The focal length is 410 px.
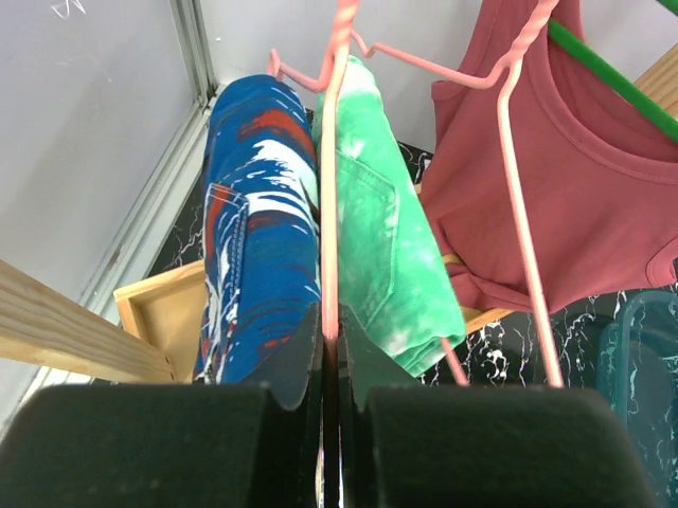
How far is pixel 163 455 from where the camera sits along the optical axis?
0.098ft

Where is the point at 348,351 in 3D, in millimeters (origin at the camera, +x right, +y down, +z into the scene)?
(2, 22, 94)

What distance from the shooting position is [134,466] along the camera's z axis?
0.097ft

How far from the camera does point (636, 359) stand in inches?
25.85

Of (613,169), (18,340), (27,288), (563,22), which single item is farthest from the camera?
(613,169)

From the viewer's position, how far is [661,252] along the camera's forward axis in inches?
15.51

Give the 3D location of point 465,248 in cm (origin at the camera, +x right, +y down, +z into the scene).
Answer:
(18.5, -1.4, 61.0)

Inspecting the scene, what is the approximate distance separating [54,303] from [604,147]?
0.45 metres

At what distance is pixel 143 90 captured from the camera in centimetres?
56.8

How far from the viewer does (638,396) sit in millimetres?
635

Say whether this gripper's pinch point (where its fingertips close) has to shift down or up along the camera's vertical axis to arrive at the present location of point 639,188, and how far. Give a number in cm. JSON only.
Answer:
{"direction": "up", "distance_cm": 8.1}

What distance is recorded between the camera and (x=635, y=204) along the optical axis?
0.38 m

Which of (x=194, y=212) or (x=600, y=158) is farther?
(x=194, y=212)

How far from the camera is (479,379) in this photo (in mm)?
607

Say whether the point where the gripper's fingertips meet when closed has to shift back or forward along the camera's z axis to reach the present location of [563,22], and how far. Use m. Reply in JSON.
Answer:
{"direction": "forward", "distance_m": 0.194}

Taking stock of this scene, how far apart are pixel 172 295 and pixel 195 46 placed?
0.39 meters

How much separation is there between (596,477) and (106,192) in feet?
2.10

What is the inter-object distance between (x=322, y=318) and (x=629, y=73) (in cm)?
57.2

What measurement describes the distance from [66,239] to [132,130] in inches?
6.90

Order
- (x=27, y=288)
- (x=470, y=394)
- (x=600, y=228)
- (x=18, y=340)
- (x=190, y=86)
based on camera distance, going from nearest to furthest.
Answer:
(x=470, y=394) → (x=18, y=340) → (x=27, y=288) → (x=600, y=228) → (x=190, y=86)

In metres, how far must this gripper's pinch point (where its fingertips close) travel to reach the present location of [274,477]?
0.11

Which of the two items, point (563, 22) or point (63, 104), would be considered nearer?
point (563, 22)

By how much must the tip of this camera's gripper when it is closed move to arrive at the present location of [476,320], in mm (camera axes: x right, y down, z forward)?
(194, 69, 433)

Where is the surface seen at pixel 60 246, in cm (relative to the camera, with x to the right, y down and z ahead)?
(-34.9, -1.5, 51.0)

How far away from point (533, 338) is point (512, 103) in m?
0.39

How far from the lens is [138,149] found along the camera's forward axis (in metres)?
0.61

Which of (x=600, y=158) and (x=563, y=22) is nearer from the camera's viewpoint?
(x=563, y=22)
